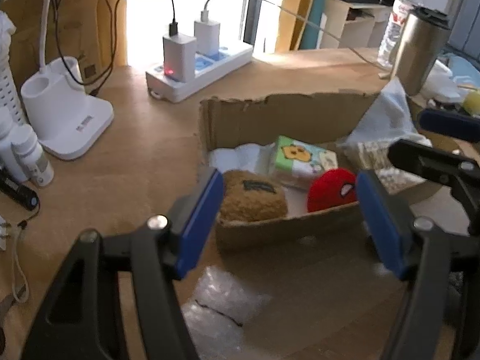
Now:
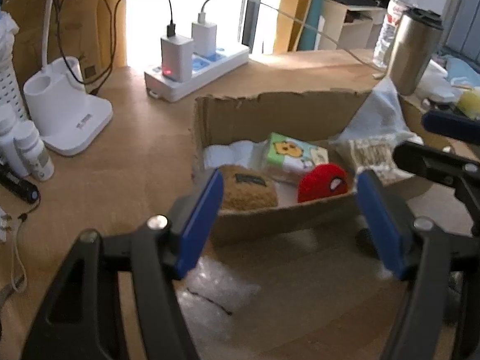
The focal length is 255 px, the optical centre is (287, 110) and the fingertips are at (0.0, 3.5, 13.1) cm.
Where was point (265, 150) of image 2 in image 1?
[272, 154]
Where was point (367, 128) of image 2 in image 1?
[376, 130]
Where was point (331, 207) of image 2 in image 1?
[343, 215]
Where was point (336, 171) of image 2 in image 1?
[347, 176]
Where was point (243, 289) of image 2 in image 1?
[254, 300]
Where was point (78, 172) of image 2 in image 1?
[78, 177]
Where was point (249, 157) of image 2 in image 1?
[255, 160]
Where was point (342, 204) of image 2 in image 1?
[353, 211]
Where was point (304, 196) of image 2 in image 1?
[314, 202]
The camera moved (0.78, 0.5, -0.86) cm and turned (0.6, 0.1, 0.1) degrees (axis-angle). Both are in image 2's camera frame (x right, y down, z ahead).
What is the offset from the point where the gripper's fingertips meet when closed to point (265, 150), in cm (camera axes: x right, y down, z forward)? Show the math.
In image 1: (272, 154)
Lens distortion: small
With the camera's turn undone = (272, 154) rotated by (-0.6, -0.1, -0.1) degrees = (272, 157)
Parallax in x = 272 - 265 = 7 px, too small to triangulate
Depth ≈ 26.0 cm
Right of the camera = (x - centre x) × depth / focal length = (265 - 287) × 26.0 / 255 = -2.2 cm
Down from the camera = (y - centre y) × depth / focal length = (150 - 110) × 26.0 / 255 = 4.1 cm
Offset = (right, down, depth) - fingertips = (-2.2, 4.1, 26.0) - (0.0, 3.5, 13.1) = (-2.2, 0.6, 12.9) cm
Between the fingers? no
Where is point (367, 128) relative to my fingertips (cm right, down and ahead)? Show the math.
In image 1: (376, 130)
Lens distortion: small
With the camera's turn undone = (376, 130) rotated by (-0.6, -0.1, -0.1) degrees = (376, 133)
Parallax in x = 376 - 367 = 9 px, too small to triangulate
Depth ≈ 30.9 cm
Right of the camera ≈ 10.1 cm
Down from the camera ≈ 2.3 cm
Offset = (right, down, depth) - fingertips = (10.1, 2.3, 30.9) - (0.0, 3.5, 13.1) = (10.1, -1.2, 17.8) cm
Between the fingers? no
